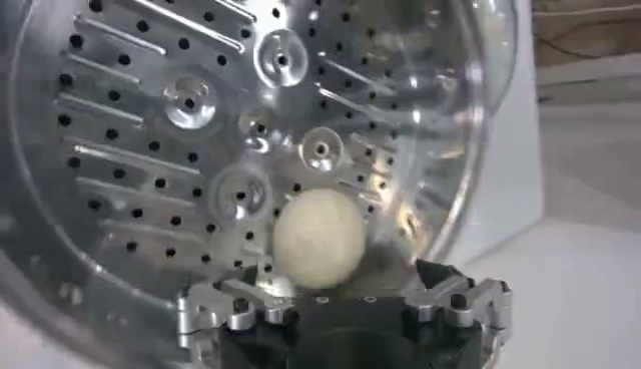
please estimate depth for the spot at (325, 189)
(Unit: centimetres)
approx. 26.6 cm
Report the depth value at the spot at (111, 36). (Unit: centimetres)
approx. 19.3 cm
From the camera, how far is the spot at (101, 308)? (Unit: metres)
approx. 0.171 m
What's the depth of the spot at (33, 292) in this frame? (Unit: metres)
approx. 0.142 m
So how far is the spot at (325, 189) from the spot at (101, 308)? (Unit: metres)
approx. 0.165 m
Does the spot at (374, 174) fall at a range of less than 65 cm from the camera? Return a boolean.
true
